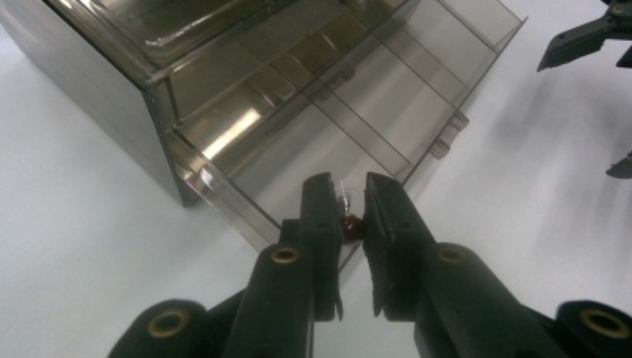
Pick the nearer of the spot at 146,32 and the spot at 498,196.
A) the spot at 498,196 B) the spot at 146,32
B
Pick the nearer of the spot at 416,107 and the spot at 441,19.
A) the spot at 441,19 B) the spot at 416,107
B
From this vantage point, how far off is the spot at 416,182?
A) 8.9 in B) 15.0 in
A
How far from the spot at 441,19 is the spot at 263,13?
A) 5.0 in B) 2.6 in C) 9.5 in D) 18.2 in
C
What's the distance from my viewpoint to the spot at 263,13?
A) 8.6 in B) 4.5 in C) 16.2 in D) 30.6 in
B
From the camera, how far is the spot at 495,153?
A) 17.8 in B) 31.8 in C) 10.0 in
C
